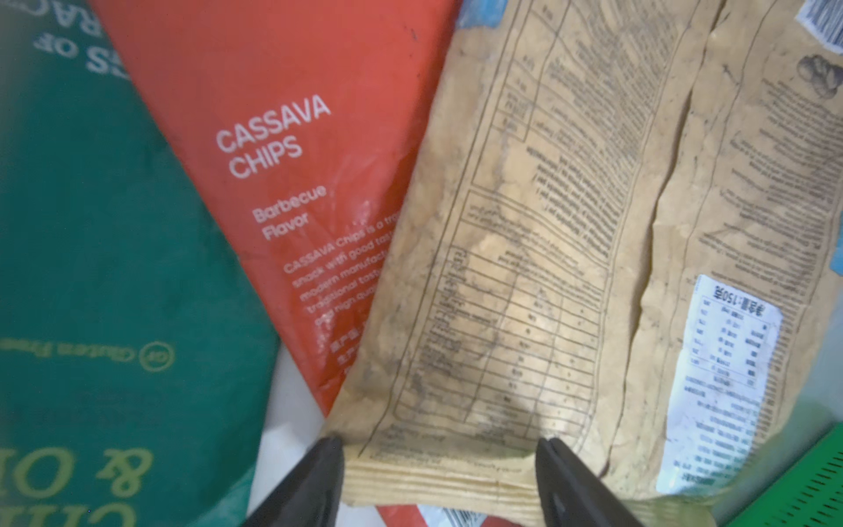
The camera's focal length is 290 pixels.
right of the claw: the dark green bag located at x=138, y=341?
no
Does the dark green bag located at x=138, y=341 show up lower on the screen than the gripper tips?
no
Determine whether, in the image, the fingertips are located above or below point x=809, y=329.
below
